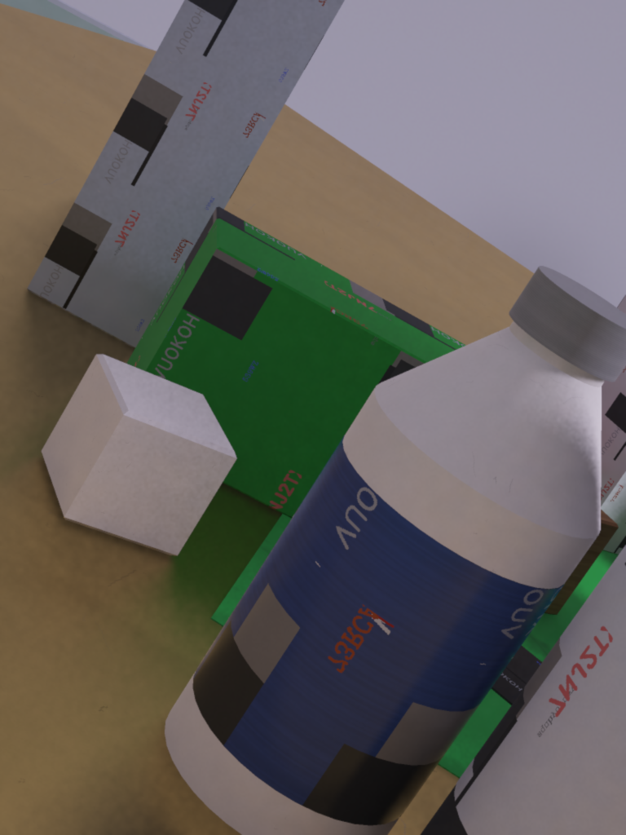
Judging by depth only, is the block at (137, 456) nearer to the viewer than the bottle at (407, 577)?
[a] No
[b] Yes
[a]
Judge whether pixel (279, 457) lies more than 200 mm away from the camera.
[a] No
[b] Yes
[b]
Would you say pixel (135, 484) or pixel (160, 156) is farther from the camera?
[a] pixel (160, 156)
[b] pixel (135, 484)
[a]
